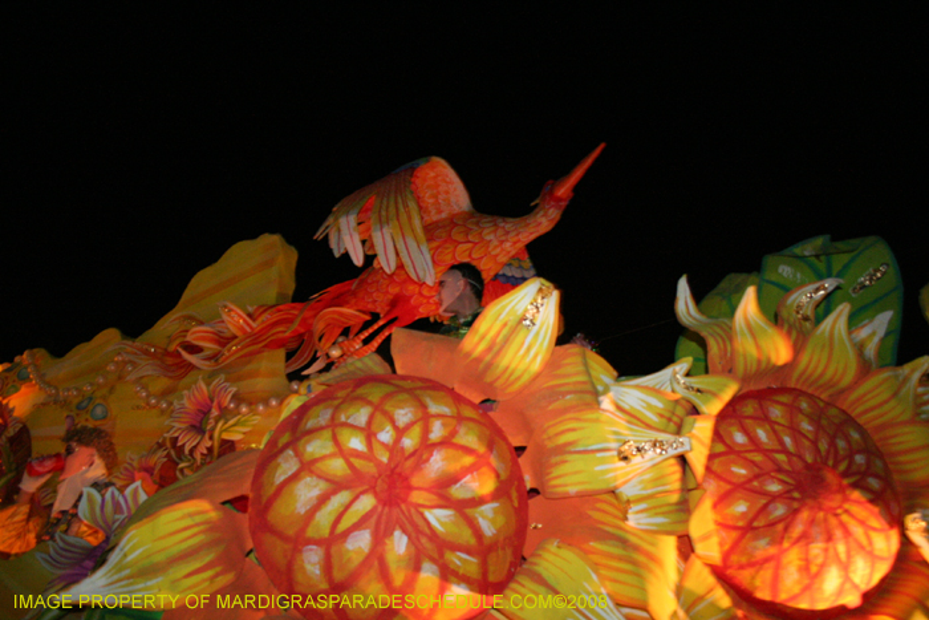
Operator: In this picture, how far from the camera is the curled petal at column 511, row 340?
Options: 3.1 m | 6.3 m
Robot: 3.1 m
Operator: Do you know how wide the large decorative sphere at column 800, row 502 is?
Options: 1.1 m | 0.4 m | 1.7 m | 0.7 m
Robot: 1.1 m
Operator: how long the curled petal at column 511, row 340 is?
Options: 1.2 m | 0.6 m
Robot: 0.6 m
Operator: I'm about to grab the yellow flower petal at column 174, row 554. How wide is it?
Options: 0.6 m | 0.2 m | 0.3 m | 0.1 m
Robot: 0.3 m
Operator: Before the grasp: does the curled petal at column 511, row 340 fit within a 0.2 m grip aperture?
Options: No | Yes
Robot: No
Operator: Tell me how long the yellow flower petal at column 174, row 554 is, end to end.
Options: 1.6 m | 0.8 m
Robot: 0.8 m
Operator: How far off is the yellow flower petal at column 174, row 554 from the large decorative sphere at column 800, row 502?
Options: 1.3 m | 5.6 m | 11.9 m | 2.7 m
Robot: 2.7 m
